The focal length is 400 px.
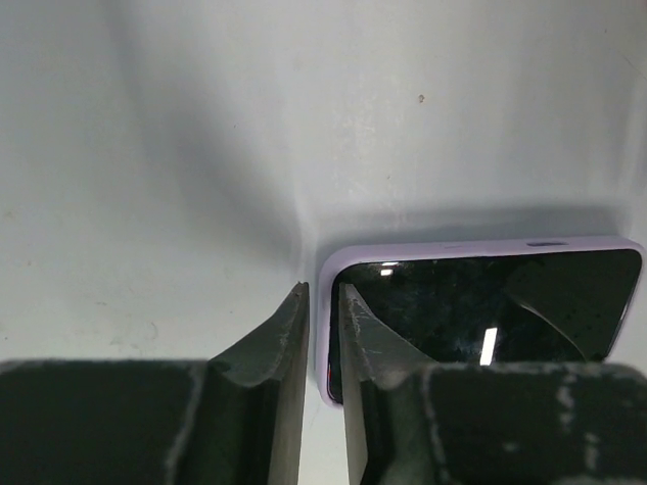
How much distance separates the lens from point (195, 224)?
14.3 cm

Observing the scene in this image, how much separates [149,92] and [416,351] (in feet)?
0.361

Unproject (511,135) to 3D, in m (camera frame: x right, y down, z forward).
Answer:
(0.073, -0.042, 0.154)

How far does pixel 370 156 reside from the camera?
0.146 metres

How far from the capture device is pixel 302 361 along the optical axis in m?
0.104

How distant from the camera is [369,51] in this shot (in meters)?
0.134

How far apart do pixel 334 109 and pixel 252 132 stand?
0.096 feet

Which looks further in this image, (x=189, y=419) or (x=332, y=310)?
(x=332, y=310)

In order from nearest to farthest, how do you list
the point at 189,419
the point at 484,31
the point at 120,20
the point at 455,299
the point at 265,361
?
1. the point at 189,419
2. the point at 265,361
3. the point at 120,20
4. the point at 484,31
5. the point at 455,299

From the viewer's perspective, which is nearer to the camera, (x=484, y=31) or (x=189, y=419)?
(x=189, y=419)

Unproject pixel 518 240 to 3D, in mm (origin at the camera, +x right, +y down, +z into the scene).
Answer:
(84, -1, 171)

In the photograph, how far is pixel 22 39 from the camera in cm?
11.5

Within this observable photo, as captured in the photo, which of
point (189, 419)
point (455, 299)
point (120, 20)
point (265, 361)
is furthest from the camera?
point (455, 299)

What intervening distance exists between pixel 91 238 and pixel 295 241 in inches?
2.79

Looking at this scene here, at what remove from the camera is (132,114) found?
127 mm

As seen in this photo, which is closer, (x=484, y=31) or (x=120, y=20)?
(x=120, y=20)

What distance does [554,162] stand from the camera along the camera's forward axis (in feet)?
0.532

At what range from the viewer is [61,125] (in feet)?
0.406

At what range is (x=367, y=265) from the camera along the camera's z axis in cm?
15.0

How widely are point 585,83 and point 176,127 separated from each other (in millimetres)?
153

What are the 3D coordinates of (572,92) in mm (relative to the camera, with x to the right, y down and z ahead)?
(97, -58, 153)

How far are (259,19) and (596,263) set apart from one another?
0.552 ft

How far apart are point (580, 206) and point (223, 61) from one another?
15.7cm
